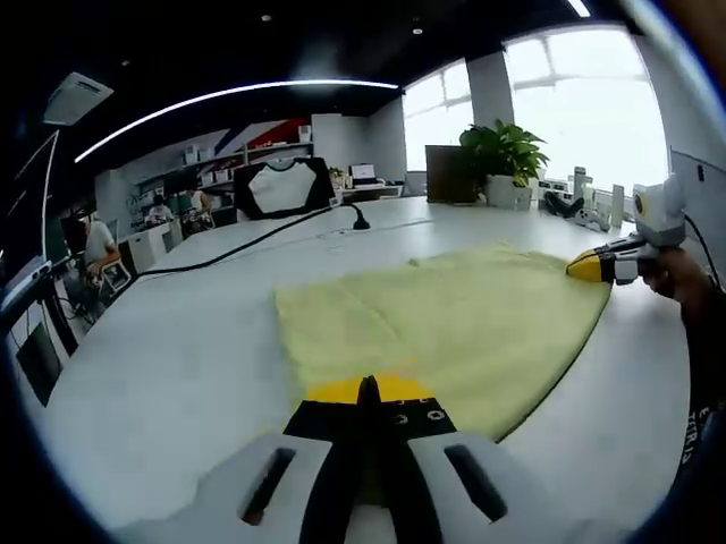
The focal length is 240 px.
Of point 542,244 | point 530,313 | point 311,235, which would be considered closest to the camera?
point 530,313

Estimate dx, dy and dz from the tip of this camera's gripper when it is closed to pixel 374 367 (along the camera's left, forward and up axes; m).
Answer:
(-0.005, 0.009, -0.009)

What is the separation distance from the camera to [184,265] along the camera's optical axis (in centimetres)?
37.8

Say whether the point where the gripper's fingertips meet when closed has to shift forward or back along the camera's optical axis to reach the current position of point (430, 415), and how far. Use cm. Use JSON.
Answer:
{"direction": "back", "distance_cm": 5.6}

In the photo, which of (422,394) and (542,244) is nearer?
(422,394)

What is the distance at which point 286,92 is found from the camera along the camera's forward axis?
3.415m

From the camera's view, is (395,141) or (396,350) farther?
(395,141)

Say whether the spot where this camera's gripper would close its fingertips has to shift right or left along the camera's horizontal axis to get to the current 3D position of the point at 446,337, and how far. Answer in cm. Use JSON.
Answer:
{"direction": "right", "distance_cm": 5.5}

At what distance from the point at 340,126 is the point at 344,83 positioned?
1.820 metres

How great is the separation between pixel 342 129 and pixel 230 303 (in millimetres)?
5604

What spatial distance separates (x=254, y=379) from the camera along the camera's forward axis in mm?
128

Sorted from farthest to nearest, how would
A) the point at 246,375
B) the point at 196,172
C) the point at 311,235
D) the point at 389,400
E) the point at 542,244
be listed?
1. the point at 196,172
2. the point at 311,235
3. the point at 542,244
4. the point at 246,375
5. the point at 389,400

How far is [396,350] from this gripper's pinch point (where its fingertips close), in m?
0.029

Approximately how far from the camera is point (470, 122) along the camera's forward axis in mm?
2590

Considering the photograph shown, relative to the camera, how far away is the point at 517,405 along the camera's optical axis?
0.093 meters

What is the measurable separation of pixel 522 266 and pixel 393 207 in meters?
0.631

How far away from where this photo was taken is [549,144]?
168.6cm

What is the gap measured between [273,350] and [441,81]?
13.446ft

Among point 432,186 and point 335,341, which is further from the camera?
point 432,186

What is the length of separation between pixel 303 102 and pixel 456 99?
3245 mm

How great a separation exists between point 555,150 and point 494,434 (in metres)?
2.723

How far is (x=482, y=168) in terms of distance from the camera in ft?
2.662

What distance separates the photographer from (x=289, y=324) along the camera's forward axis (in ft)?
0.589

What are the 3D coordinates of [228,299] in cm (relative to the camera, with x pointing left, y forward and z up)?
(16.2, 23.5, -3.5)

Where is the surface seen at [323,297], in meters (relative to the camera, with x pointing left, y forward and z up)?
(0.045, 0.222, -0.027)

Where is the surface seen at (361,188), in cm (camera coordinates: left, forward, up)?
(12.9, 301.7, 105.6)

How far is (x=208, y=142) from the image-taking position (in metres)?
3.763
